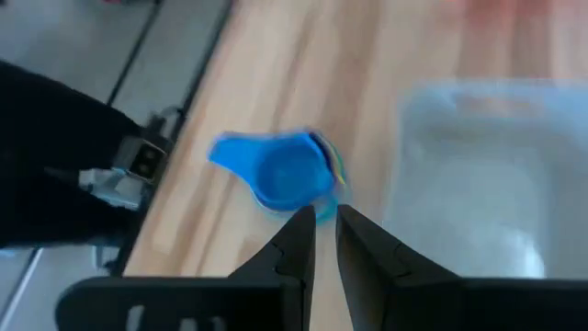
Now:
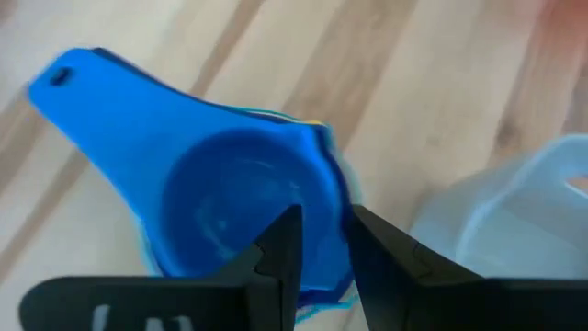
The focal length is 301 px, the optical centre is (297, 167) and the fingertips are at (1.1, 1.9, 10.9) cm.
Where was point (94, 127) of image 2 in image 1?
[231, 159]
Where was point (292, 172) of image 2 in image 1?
[307, 156]
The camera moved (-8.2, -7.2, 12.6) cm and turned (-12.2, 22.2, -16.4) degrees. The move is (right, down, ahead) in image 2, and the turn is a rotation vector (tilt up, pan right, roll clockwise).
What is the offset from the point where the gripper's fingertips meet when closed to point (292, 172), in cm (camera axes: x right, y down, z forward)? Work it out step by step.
Match in image 1: (307, 156)
Lens distortion: small
Corrected for the turn = (307, 156) rotated by (12.2, -22.2, 16.4) degrees = (198, 73)
Disparity in y = 73 - 172 = -99 px
Pixels from centre = 73 - 167 = -94 px
Depth = (focal length × move down - pixels from centre × move ahead) / disparity = (301 × (-7.2) - (-94) × 12.6) / (-99) = (-2167.2 - (-1184.4)) / (-99) = -982.8 / (-99) = 9.9 cm
Right of the camera = (x - centre x) × depth / focal length = (292 - 297) × 9.9 / 301 = -0.2 cm
Down from the camera = (y - centre y) × depth / focal length = (172 - 167) × 9.9 / 301 = 0.2 cm
From the fingertips = (right, down, depth) - fingertips = (-0.2, 0.2, 9.9) - (1.1, 1.9, 10.9) = (-1.3, -1.7, -1.0) cm
Would the fingertips close on that exact spot? no
